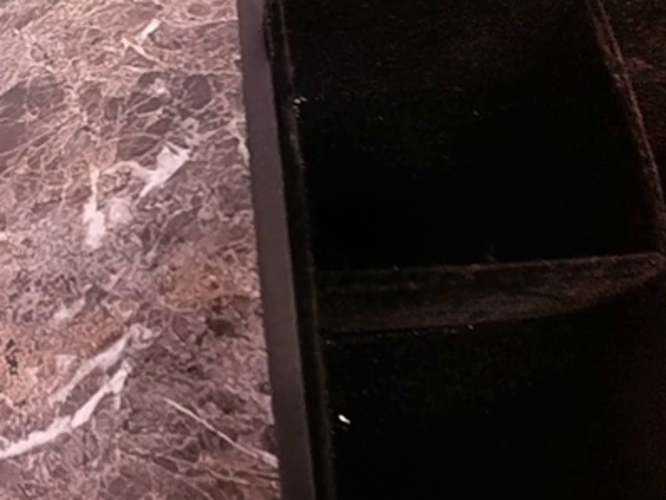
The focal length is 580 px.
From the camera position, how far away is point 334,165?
0.17 m

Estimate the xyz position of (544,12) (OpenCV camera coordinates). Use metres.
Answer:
(0.058, -0.064, 0.141)

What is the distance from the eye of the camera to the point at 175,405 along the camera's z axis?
0.530 feet

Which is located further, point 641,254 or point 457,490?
point 457,490

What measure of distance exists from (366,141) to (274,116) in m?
0.08

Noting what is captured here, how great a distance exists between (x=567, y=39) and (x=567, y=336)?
84 mm

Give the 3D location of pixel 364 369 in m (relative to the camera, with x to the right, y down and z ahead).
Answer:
(0.009, 0.034, 0.162)

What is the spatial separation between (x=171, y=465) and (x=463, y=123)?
0.14 metres

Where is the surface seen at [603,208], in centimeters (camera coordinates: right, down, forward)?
(7.0, -1.1, 13.8)

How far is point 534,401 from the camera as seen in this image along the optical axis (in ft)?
0.52

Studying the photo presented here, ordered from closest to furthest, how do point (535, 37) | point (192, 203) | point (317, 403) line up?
point (317, 403)
point (535, 37)
point (192, 203)

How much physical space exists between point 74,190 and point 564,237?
0.507ft

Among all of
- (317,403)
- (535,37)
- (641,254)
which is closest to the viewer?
(317,403)

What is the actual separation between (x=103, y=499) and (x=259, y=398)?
59 mm

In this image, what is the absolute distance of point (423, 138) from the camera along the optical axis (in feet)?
0.58

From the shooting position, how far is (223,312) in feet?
0.55

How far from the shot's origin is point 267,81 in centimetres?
10.0

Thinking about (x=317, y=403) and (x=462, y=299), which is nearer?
(x=317, y=403)

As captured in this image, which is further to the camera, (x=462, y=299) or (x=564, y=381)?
(x=564, y=381)

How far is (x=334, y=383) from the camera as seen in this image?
0.530 ft

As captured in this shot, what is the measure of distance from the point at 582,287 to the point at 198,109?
0.13 m

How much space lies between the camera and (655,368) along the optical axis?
119 mm

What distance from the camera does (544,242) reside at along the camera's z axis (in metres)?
0.17
